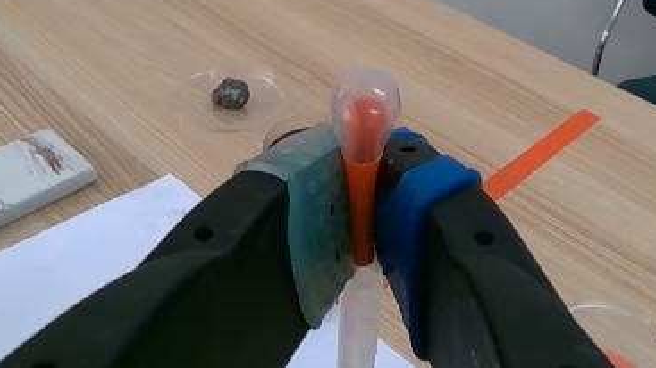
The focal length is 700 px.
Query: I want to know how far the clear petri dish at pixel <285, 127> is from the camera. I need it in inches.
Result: Around 22.3 inches
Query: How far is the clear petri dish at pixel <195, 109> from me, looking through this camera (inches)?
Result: Around 22.4 inches
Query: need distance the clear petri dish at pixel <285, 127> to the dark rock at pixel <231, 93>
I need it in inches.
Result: Around 2.0 inches
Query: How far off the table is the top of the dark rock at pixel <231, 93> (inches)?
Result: Around 0.7 inches
